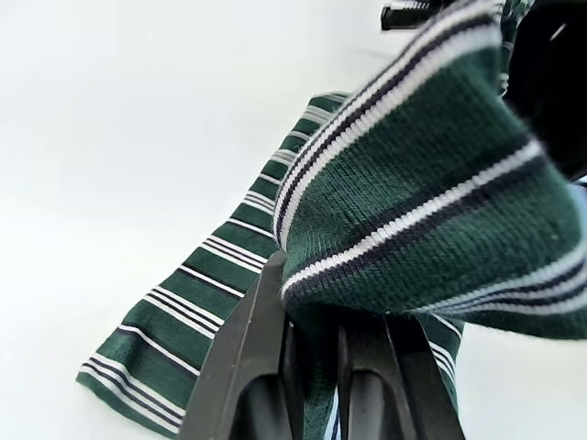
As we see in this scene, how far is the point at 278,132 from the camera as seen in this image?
0.249 metres

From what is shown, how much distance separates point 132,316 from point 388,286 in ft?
0.491

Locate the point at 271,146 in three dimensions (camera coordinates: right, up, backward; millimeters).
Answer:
(-27, 77, -239)

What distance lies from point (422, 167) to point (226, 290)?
0.144 meters

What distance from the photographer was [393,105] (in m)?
0.050

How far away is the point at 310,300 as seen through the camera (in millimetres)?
57

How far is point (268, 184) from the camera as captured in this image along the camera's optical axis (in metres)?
0.216

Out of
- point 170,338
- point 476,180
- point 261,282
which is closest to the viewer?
point 476,180

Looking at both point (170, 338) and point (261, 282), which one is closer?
point (261, 282)

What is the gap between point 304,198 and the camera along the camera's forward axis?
0.198 ft

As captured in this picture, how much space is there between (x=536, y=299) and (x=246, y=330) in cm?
5.6

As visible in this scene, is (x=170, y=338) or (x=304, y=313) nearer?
(x=304, y=313)

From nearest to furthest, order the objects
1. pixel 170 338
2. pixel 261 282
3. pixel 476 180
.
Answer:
1. pixel 476 180
2. pixel 261 282
3. pixel 170 338

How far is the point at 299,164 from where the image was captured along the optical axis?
0.062 meters

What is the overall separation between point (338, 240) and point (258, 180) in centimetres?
17.3

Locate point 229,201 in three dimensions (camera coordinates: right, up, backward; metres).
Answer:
(-0.054, 0.025, -0.204)

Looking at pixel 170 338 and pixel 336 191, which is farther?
pixel 170 338

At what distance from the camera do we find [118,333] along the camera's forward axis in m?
0.144

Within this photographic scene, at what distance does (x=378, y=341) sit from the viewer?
54 millimetres

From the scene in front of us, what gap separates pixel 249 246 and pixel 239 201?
0.039 meters

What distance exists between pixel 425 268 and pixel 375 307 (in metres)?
0.013

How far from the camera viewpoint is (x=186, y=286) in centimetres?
16.5

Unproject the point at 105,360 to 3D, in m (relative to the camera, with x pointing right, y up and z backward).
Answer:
(-0.098, -0.062, -0.137)
